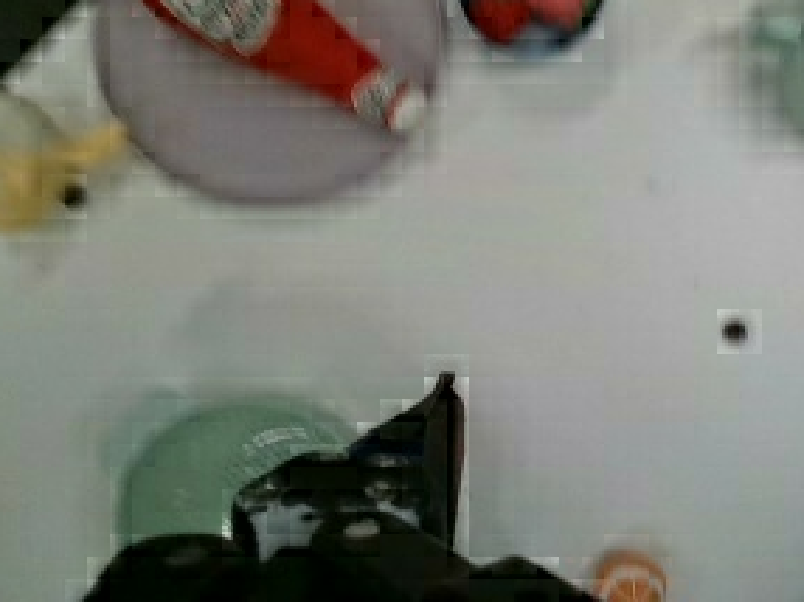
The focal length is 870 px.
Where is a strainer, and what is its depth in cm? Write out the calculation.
Location: (192, 468)
Edge pixels: (119, 531), (303, 402)
Apparent size = √((303 - 119)² + (531 - 402)²) = 225 px
Actual size ≈ 16.7 cm
Depth = focal length · actual size / apparent size = 870 · 16.7 / 225 = 64.6 cm
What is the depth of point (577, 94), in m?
0.659
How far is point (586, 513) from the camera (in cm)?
65.1
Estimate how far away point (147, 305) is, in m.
0.660
